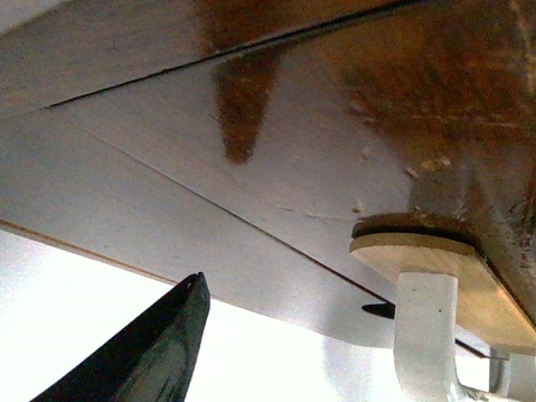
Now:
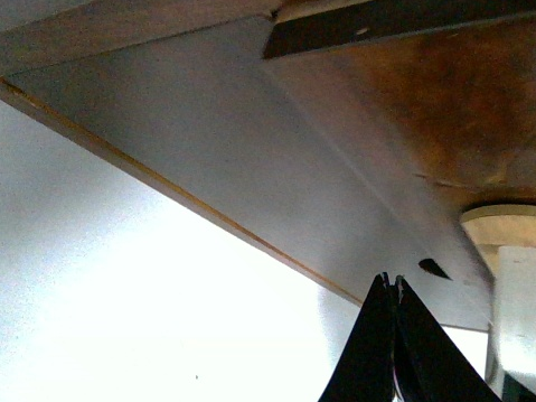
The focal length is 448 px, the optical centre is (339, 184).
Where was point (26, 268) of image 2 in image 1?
out of view
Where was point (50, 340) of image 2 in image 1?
out of view
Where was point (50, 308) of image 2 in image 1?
out of view
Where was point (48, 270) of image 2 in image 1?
out of view
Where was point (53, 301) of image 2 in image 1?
out of view
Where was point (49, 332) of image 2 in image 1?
out of view
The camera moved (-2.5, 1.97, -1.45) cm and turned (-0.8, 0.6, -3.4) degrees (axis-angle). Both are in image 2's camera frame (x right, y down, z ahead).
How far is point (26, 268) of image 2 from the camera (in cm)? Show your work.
Match in image 1: out of view, so can't triangulate
Depth ≈ 13.8 cm
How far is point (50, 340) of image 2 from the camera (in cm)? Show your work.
Match in image 1: out of view, so can't triangulate
Depth ≈ 14.5 cm
